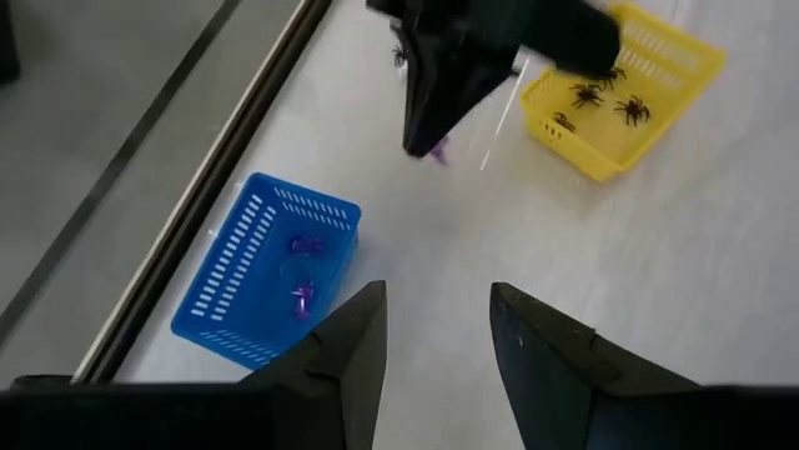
From the tips of the fingers, how far forward along the approach axis is the black toy spider seen at (587, 91), in m? About 0.338 meters along the axis.
Is the blue basket seen at (237, 318) less than 0.17 meters from where the fingers end? (yes/no) no
What's the lateral misalignment of the black toy spider seen at (587, 91) relative to the jaws, in m? 0.177 meters to the right or so.
what's the in-plane offset to the yellow basket seen at (669, 63) from the tool tip's line
In m, please. 0.243 meters to the right and 0.074 meters up.
To have my jaws aim straight at the black toy spider seen at (587, 91), which way in my camera view: up or down? Direction: up.
After going 0.8 meters forward, am I still short of the yellow basket seen at (669, 63)? (yes/no) no
